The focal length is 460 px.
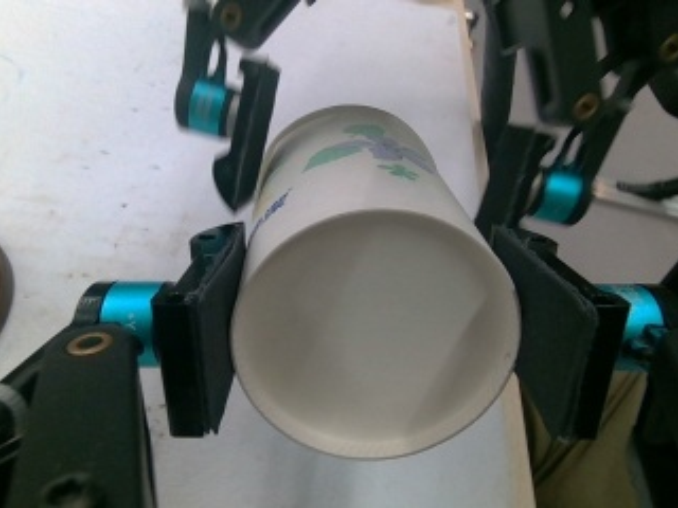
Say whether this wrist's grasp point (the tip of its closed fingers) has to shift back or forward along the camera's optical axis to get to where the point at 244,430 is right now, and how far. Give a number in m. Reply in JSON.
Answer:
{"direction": "forward", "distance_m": 0.070}

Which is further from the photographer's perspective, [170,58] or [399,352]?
[170,58]

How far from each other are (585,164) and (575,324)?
68 millimetres

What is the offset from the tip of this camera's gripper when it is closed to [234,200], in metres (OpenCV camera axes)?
(-0.036, -0.023, 0.016)

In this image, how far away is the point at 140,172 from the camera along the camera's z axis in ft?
0.847

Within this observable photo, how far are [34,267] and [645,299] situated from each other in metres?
0.238

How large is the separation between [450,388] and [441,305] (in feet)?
0.056

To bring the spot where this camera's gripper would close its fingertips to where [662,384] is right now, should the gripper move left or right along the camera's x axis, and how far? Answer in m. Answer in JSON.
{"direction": "right", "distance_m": 0.041}

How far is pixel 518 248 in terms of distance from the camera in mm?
93

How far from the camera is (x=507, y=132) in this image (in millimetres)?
123

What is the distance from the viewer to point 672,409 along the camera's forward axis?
0.211ft

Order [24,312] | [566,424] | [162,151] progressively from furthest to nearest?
1. [162,151]
2. [24,312]
3. [566,424]

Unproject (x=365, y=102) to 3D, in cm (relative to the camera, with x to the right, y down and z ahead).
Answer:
(1.9, -10.8, 32.9)

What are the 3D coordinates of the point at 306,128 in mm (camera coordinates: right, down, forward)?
(-9, -35, 127)

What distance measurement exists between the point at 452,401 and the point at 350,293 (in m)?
0.029

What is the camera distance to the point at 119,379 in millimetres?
61

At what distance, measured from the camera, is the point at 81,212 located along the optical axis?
236mm

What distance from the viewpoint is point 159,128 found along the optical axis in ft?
0.927

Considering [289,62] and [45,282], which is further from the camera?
[289,62]

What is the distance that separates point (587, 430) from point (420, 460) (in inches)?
4.86

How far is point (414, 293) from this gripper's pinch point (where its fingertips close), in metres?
0.033

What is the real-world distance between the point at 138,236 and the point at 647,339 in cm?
22.0

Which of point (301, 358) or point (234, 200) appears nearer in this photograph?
point (301, 358)

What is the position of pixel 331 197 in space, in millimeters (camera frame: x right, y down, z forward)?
(-1, -10, 80)

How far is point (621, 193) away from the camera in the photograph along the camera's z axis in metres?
1.140

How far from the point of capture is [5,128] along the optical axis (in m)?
0.264

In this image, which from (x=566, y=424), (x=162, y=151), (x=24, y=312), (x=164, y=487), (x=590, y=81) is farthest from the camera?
(x=162, y=151)
